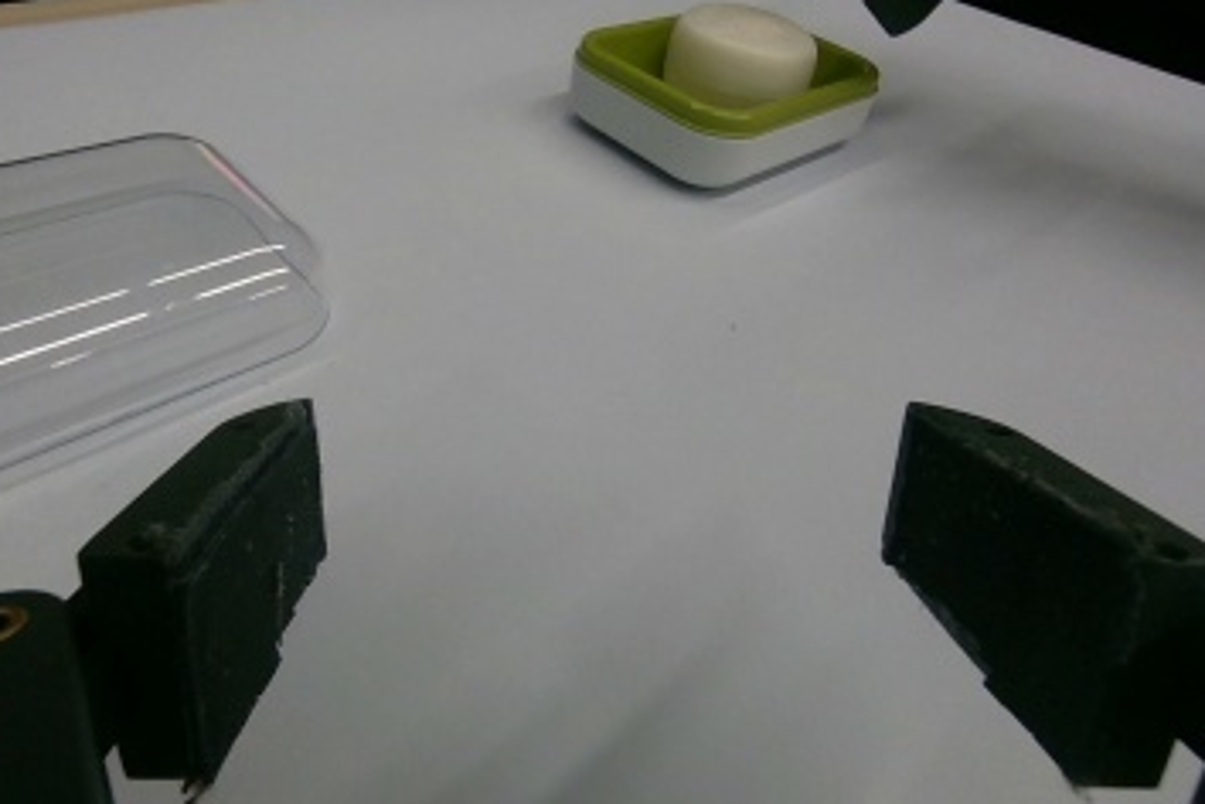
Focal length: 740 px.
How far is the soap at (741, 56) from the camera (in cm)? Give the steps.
True span ≈ 6.2 cm
Edge pixels: (668, 56), (815, 56)
Span in pixels = 815 − 668 = 147 px
Depth = focal length × true span / span in pixels = 740 × 6.2 / 147 = 31.2 cm
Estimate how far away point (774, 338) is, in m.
0.251
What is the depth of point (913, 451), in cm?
8.8
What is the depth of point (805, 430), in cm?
22.4
